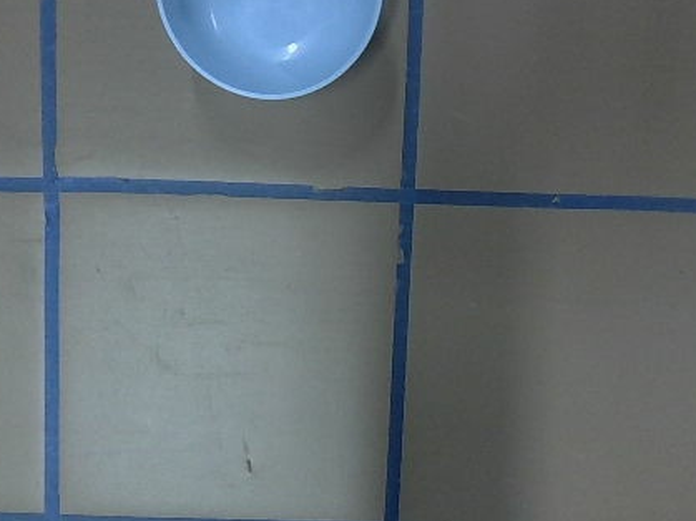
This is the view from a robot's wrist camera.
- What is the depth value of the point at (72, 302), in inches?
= 21
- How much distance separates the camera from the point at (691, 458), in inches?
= 22
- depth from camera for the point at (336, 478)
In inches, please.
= 22
